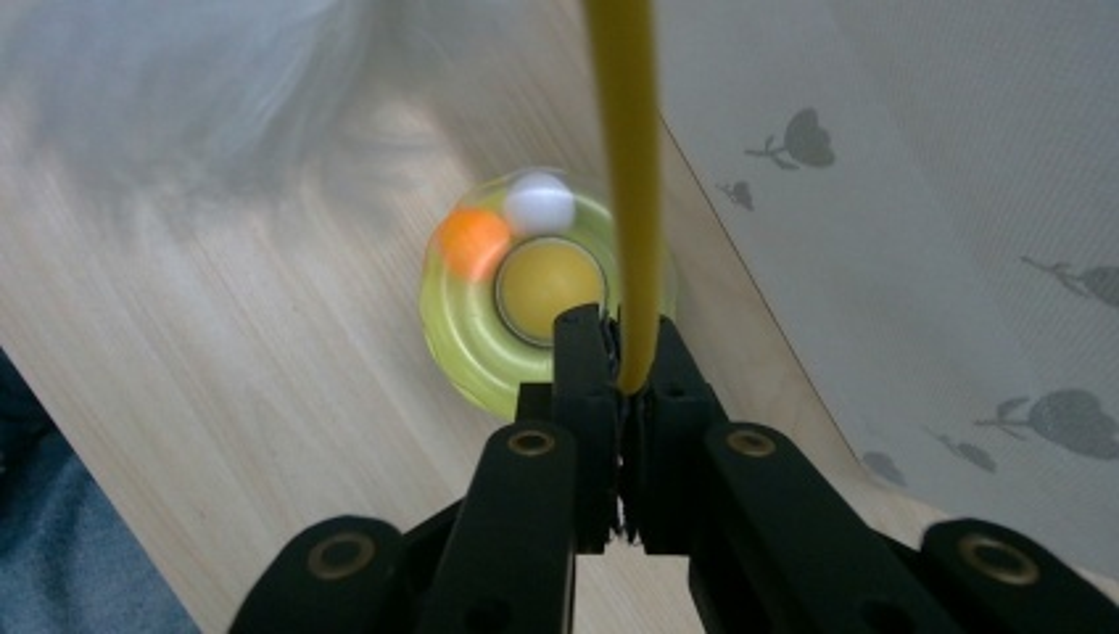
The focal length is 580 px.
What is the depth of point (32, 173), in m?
0.213
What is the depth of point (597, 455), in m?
0.083
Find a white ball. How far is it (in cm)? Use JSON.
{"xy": [534, 215], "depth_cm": 18.7}
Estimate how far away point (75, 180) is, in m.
0.215
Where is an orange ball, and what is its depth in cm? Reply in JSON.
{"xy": [471, 233], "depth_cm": 18.8}
